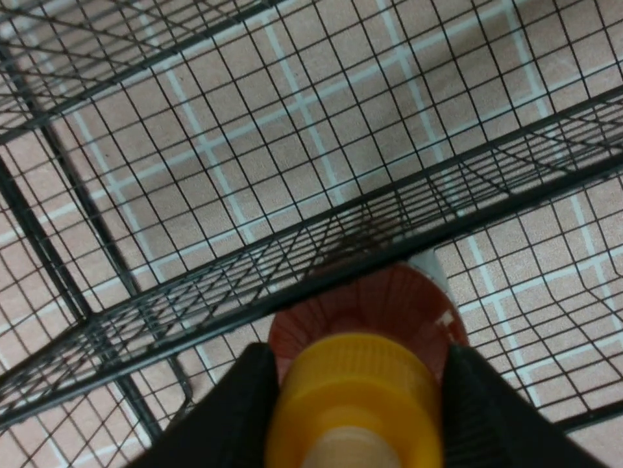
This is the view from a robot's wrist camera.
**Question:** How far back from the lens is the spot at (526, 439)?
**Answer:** Depth: 7.8 cm.

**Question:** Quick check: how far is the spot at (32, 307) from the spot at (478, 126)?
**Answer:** Best guess: 22.4 cm.

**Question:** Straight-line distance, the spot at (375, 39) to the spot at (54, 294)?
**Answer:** roughly 19.0 cm

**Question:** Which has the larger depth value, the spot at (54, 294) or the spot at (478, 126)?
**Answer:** It's the spot at (54, 294).

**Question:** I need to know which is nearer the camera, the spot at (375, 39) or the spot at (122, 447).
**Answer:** Closer: the spot at (375, 39)

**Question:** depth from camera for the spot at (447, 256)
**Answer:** Around 26.5 cm.

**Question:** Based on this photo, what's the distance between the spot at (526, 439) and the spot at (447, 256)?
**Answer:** My estimate is 19.0 cm.

